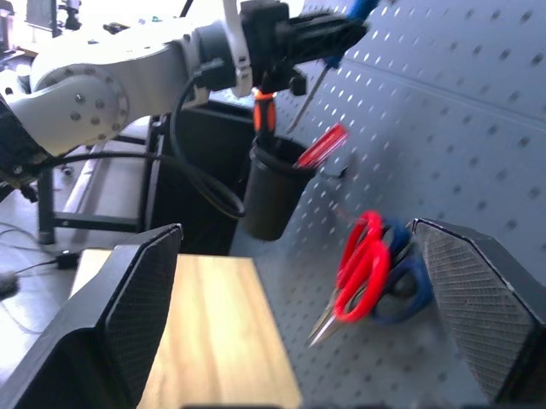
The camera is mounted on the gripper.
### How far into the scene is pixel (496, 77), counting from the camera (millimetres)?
Looks like 224 millimetres.

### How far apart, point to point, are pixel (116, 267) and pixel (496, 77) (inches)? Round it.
Around 10 inches, point to point.

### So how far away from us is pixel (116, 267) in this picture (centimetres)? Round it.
The camera is 7 centimetres from pixel (116, 267).

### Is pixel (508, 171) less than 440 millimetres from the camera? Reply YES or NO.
YES

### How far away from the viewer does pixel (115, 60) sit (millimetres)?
213 millimetres from the camera.

